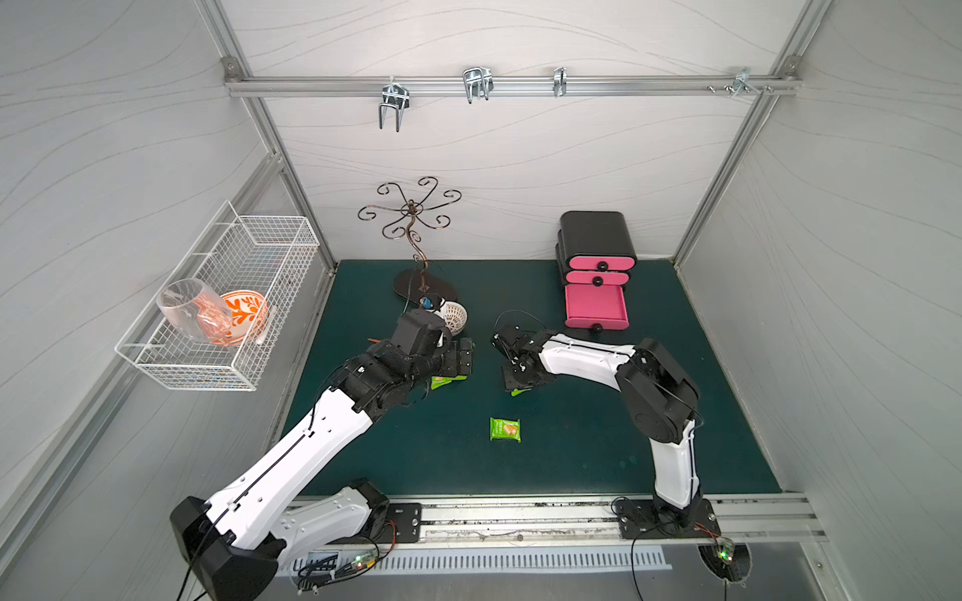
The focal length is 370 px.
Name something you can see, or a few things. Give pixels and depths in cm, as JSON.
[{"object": "metal bracket", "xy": [741, 80], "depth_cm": 78.4}, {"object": "orange patterned bowl", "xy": [233, 318], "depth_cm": 67.8}, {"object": "metal scroll jewelry stand", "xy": [409, 285], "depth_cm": 114.9}, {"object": "horizontal aluminium rail", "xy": [234, 84], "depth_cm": 78.4}, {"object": "aluminium base rail", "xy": [449, 519], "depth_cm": 76.4}, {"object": "clear glass cup", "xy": [185, 303], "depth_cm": 49.3}]
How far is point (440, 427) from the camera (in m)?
0.885
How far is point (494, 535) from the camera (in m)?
0.742
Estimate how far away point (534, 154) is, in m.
0.987
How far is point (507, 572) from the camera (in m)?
0.703
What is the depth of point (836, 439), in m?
0.484
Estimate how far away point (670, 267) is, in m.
1.271
